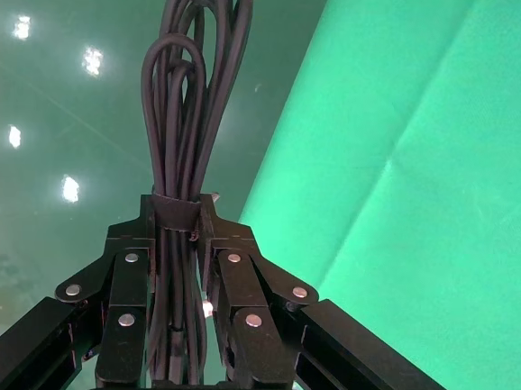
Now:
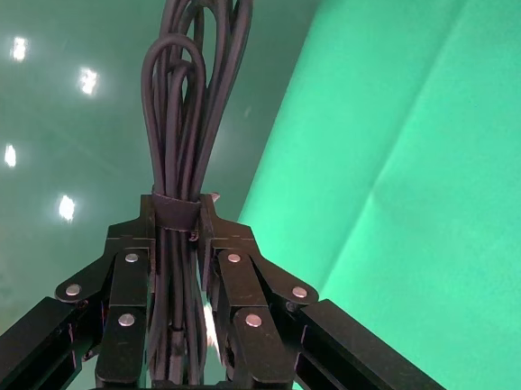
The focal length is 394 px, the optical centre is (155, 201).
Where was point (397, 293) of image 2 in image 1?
[404, 276]
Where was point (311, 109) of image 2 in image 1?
[322, 89]
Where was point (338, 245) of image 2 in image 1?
[345, 227]
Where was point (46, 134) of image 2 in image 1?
[51, 114]
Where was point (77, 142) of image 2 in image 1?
[83, 122]
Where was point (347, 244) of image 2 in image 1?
[354, 227]
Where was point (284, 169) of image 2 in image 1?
[293, 151]
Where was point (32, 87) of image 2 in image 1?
[38, 66]
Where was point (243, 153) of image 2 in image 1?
[252, 134]
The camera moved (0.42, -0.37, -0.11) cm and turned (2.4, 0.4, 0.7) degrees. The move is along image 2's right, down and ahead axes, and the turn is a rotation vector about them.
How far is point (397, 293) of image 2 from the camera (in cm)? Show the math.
In image 1: (404, 276)
Lens distortion: small
With the camera's turn undone = (404, 276) rotated by (-2.4, -0.4, -0.7) degrees = (403, 290)
Shift in x = 403 − 397 = 6 px, too small to triangulate
Estimated depth ≈ 35.9 cm
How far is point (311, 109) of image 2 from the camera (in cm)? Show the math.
In image 1: (322, 89)
Lens distortion: small
With the camera's turn undone = (322, 89) rotated by (-2.4, -0.4, -0.7) degrees = (316, 105)
Shift in x = 316 − 311 = 5 px, too small to triangulate
Estimated depth ≈ 38.2 cm
